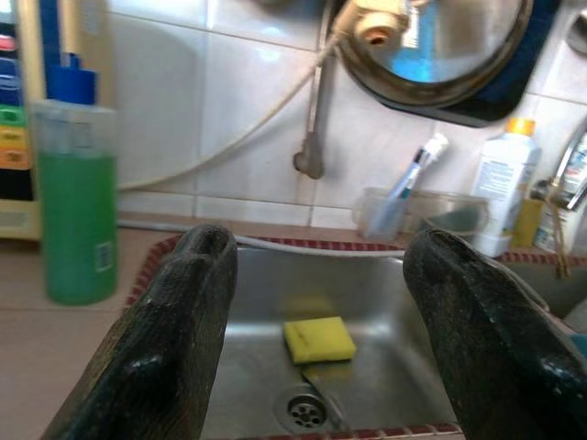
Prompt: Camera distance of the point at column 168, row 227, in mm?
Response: Close to 512mm.

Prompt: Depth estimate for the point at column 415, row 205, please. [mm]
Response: That's 583mm.

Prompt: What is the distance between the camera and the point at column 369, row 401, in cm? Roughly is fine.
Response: 49cm or so.

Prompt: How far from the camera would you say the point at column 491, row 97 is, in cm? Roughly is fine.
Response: 58cm from the camera.

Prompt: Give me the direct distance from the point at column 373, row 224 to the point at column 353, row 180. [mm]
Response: Approximately 85mm.

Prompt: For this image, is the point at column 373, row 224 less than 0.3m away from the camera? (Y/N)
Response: N

